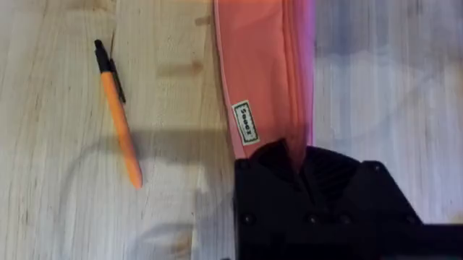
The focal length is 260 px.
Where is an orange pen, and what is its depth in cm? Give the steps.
Location: (119, 130)
Edge pixels: (98, 39), (140, 187)
Size in the image = sqrt((140 - 98)^2 + (187 - 39)^2) = 154 px
True size: about 14.6 cm
Depth = focal length * true size / size in the image = 260 * 14.6 / 154 = 24.6 cm
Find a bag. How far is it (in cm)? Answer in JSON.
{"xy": [264, 66], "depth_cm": 19.3}
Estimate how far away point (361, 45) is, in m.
0.294
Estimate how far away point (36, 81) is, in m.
0.247
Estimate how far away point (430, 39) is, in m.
0.306
